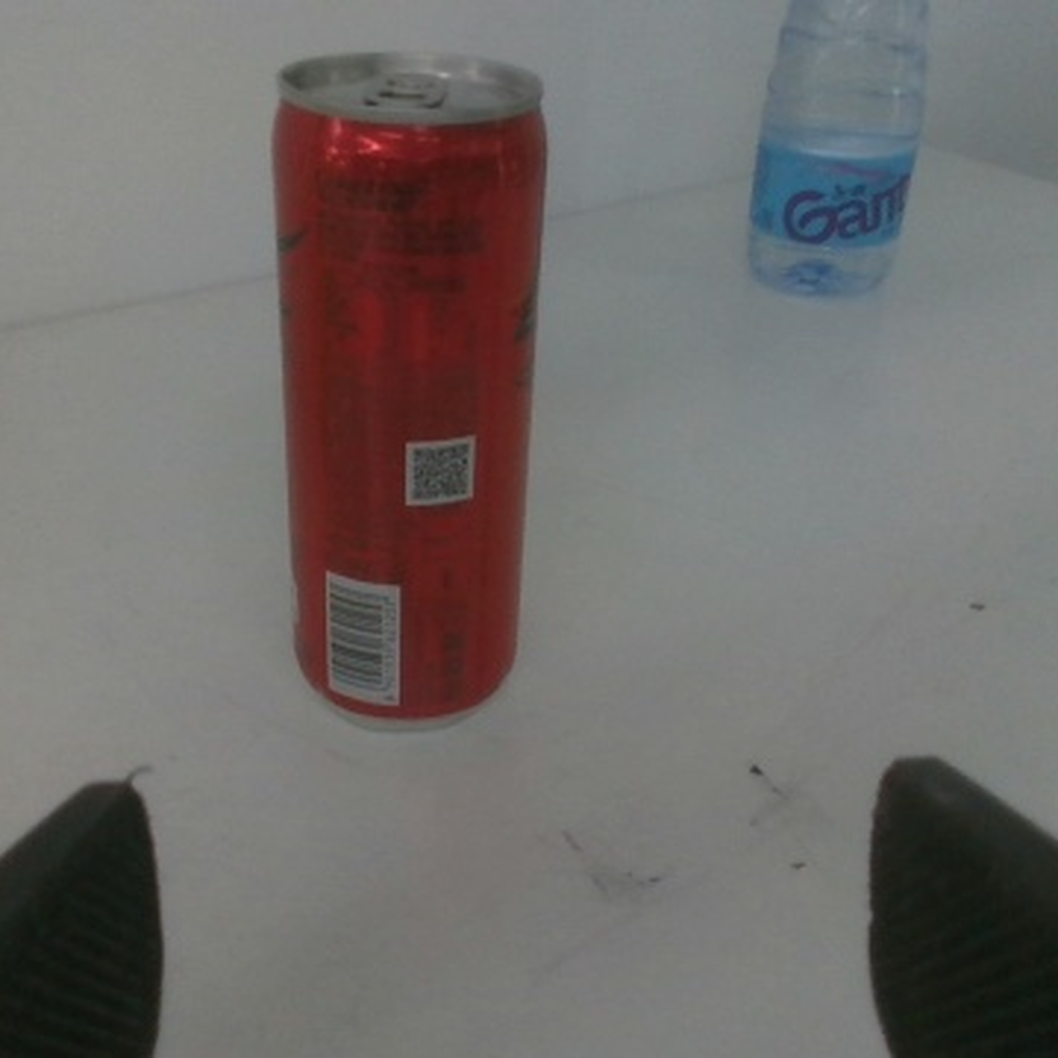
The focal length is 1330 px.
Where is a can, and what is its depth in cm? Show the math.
Location: (404, 383)
Opposite edges: (283, 387), (530, 387)
Size in pixels = 530 − 283 = 247 px
True size ≈ 5.5 cm
Depth = focal length × true size / size in pixels = 1330 × 5.5 / 247 = 29.6 cm
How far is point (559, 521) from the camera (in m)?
0.420
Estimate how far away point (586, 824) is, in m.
0.306
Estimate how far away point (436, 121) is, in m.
0.249
